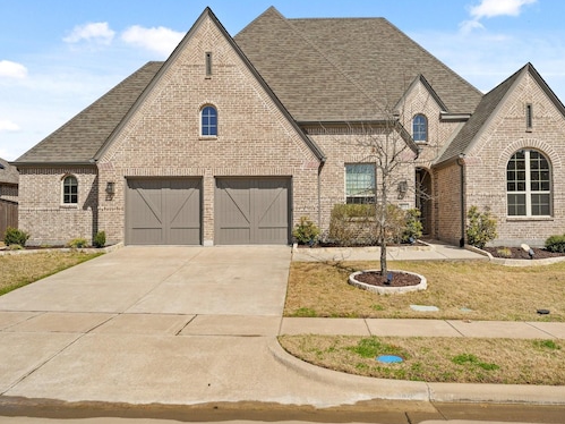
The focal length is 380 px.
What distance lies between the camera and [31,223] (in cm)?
1715

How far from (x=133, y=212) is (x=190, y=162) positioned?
10.1 ft

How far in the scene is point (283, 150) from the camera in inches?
595

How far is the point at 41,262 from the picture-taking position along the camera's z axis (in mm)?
12704

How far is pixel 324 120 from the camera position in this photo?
16.0m

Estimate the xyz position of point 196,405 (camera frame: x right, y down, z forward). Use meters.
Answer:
(-0.94, 2.13, 4.35)

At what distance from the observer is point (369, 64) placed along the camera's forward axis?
67.9 ft

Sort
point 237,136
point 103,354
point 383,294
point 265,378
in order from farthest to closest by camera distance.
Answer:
1. point 237,136
2. point 383,294
3. point 103,354
4. point 265,378

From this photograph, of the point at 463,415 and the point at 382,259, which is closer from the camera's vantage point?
the point at 463,415

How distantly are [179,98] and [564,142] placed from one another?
1537cm

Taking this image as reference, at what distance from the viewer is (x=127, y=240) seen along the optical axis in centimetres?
1567

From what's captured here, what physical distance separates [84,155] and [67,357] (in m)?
13.2

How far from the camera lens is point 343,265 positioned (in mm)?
11543

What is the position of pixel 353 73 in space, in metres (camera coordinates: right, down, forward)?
(3.82, -7.39, 20.14)

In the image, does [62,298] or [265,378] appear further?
[62,298]

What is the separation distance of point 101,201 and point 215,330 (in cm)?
1086

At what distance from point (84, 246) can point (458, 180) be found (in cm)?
1502

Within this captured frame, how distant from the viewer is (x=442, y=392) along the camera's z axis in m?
4.37

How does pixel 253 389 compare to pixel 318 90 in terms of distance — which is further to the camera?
pixel 318 90

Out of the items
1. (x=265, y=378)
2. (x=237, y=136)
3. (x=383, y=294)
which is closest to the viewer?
(x=265, y=378)

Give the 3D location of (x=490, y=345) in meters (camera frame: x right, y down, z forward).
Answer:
(3.21, 2.04, 5.72)

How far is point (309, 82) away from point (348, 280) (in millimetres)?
10930

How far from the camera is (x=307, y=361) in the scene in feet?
17.0
